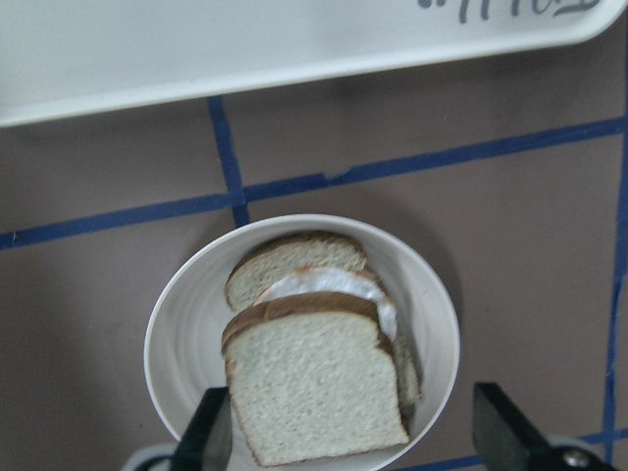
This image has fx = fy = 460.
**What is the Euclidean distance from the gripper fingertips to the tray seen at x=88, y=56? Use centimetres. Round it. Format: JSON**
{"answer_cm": 22}

